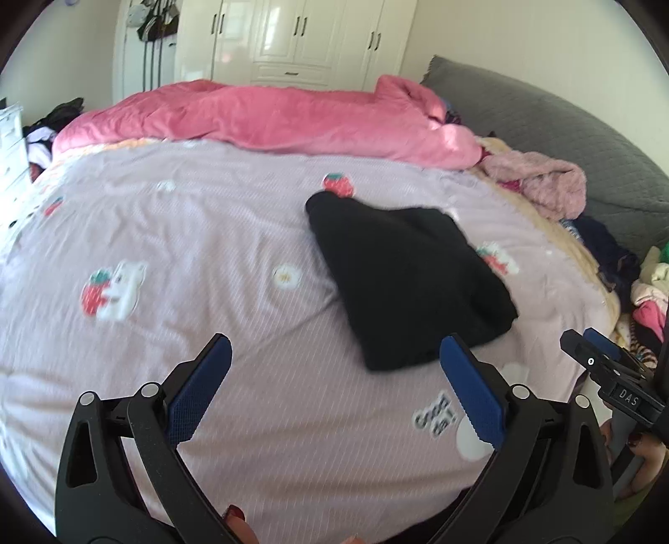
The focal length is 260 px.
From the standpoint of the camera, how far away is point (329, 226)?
29.7cm

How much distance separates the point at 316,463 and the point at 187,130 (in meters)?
0.720

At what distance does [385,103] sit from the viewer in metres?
1.029

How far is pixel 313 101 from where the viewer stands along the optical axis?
53.9 cm

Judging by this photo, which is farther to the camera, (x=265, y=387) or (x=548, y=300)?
(x=548, y=300)

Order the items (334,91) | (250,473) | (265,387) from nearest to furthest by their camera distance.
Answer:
1. (250,473)
2. (265,387)
3. (334,91)

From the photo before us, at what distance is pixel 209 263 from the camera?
27.6cm

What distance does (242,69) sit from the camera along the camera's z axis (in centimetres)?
183.5

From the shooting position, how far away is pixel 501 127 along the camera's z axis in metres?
1.158

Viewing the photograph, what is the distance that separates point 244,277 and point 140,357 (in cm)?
14.4

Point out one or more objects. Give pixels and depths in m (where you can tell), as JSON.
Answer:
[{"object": "grey headboard", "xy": [556, 126]}, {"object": "folded black garment", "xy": [408, 276], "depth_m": 0.237}, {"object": "pink duvet", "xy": [268, 117], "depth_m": 0.512}, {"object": "lilac bedsheet", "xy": [175, 251], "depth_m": 0.276}]

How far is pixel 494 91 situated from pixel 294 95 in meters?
1.497

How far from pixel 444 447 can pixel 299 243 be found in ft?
0.944

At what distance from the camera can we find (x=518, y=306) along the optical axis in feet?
1.019

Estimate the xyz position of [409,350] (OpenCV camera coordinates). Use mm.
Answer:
(64, 71, 206)

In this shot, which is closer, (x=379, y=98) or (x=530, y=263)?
(x=530, y=263)

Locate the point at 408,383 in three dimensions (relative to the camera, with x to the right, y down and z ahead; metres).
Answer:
(0.067, 0.105, 0.211)

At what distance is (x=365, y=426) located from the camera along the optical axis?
0.176m
